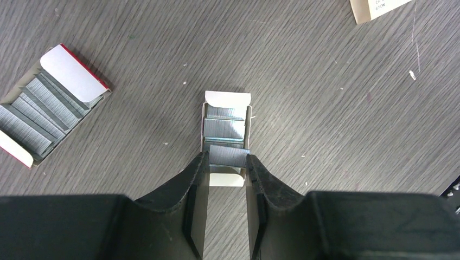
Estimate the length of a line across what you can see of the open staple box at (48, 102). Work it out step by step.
Physical span ≈ 7.3 cm
Edges: (2, 148), (85, 66)
Span in pixels = √((85 - 2)² + (148 - 66)²) = 117 px
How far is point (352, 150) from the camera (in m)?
0.180
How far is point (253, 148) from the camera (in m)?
0.172
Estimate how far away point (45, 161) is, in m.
0.161
